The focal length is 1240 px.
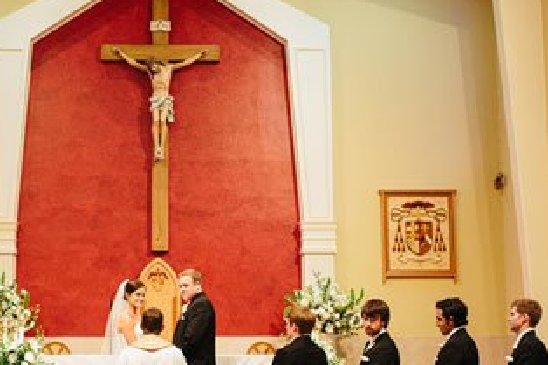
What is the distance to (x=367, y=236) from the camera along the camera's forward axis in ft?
42.8

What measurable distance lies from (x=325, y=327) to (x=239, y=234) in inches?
59.0

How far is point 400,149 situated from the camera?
43.3 feet

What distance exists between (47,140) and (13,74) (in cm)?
78

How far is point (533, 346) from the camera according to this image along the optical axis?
693 cm

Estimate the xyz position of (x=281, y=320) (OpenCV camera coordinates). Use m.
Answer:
(0.08, 1.43, 12.90)

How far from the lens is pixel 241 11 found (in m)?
13.3

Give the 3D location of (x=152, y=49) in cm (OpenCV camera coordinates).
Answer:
(-128, -140, 1306)

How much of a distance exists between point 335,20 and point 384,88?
91 cm

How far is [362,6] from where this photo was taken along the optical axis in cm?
1343

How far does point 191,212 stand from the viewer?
13.1 meters

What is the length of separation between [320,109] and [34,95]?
9.90 feet

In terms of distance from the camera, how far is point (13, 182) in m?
12.6

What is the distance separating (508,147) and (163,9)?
388 centimetres

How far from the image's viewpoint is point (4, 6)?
42.8ft

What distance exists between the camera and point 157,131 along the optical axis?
12931mm

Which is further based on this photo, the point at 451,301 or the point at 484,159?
the point at 484,159

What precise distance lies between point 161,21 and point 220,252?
8.26 feet

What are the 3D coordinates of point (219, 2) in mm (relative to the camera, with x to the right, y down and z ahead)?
(-596, -1937, 13456)

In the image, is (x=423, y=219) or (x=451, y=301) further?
(x=423, y=219)
